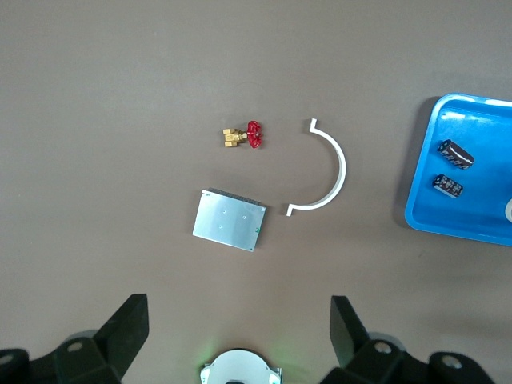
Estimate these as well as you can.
the grey metal box seen at x=228, y=219 width, estimated: 5.1 inches
Euclidean the grey metal box seen at x=228, y=219–the dark cylindrical electrolytic capacitor seen at x=456, y=155: 17.7 inches
